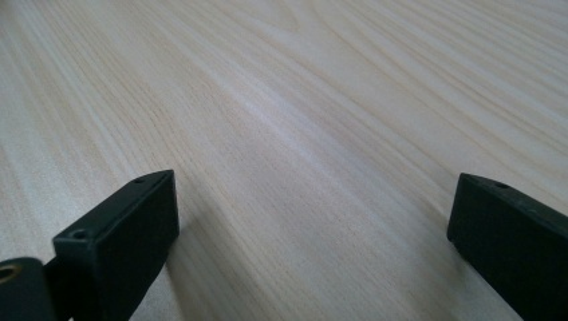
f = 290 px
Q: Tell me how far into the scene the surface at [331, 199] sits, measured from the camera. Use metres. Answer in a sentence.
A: The depth of the surface at [331, 199] is 0.103 metres.
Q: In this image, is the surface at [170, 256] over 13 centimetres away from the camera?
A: No
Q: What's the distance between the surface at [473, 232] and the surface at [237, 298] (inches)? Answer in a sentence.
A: The straight-line distance between the surface at [473, 232] and the surface at [237, 298] is 2.7 inches.
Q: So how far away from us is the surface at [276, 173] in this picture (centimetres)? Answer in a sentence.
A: Relative to the camera, the surface at [276, 173] sits at a depth of 10.8 centimetres.
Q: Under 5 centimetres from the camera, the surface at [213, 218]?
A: No
